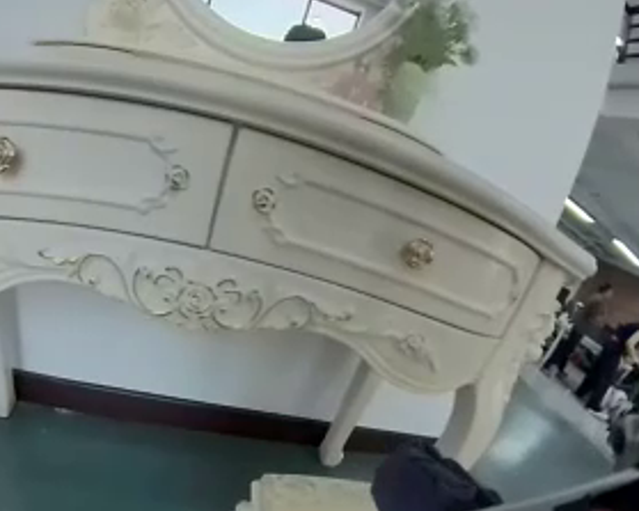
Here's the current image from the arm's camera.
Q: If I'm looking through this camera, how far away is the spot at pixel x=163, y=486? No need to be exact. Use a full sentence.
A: Relative to the camera, the spot at pixel x=163, y=486 sits at a depth of 63 centimetres.
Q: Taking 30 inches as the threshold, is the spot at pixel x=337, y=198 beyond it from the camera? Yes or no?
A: No
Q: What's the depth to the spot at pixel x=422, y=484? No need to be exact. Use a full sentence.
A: The depth of the spot at pixel x=422, y=484 is 17 centimetres.
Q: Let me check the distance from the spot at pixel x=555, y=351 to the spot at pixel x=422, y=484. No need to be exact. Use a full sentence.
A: Taking depth into account, the spot at pixel x=555, y=351 and the spot at pixel x=422, y=484 are 570 centimetres apart.
